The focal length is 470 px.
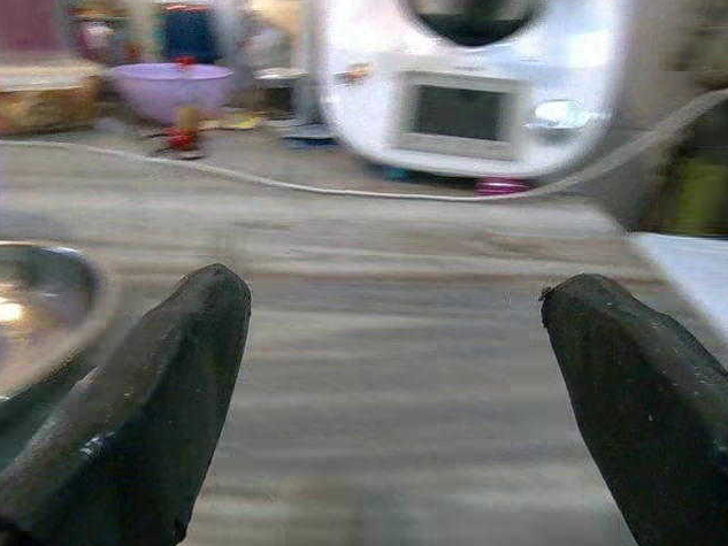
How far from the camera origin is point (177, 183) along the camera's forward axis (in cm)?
41.6

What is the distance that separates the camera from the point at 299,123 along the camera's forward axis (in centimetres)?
63.1

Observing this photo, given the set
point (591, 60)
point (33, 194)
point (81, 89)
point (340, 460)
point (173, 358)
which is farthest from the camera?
point (81, 89)

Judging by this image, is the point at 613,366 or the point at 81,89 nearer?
the point at 613,366

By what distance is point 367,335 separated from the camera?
0.789 feet

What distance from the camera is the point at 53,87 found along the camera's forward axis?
0.492 m

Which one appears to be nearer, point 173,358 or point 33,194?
point 173,358

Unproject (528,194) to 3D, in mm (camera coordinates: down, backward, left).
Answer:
(-74, -443, -156)

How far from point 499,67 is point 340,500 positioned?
0.427 m

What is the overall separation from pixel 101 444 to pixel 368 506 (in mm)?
124

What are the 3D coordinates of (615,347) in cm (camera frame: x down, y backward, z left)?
(1.2, -7.5, -4.1)

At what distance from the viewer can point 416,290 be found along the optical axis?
0.283 meters

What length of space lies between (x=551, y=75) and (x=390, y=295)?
1.017 ft

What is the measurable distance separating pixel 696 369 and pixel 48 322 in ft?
0.819

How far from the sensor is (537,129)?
0.436 m

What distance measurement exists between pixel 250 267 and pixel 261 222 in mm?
72

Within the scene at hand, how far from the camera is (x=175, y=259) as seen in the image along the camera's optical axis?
29.5cm

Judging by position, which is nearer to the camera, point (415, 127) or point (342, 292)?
point (342, 292)

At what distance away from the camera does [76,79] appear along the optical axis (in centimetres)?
50.4

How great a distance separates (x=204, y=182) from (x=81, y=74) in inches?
9.04

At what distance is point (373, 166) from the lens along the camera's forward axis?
0.503 m

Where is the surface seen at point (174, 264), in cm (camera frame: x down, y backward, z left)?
(-0.5, -28.7, 11.8)

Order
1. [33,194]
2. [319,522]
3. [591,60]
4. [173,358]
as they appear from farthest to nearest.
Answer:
[591,60]
[33,194]
[319,522]
[173,358]
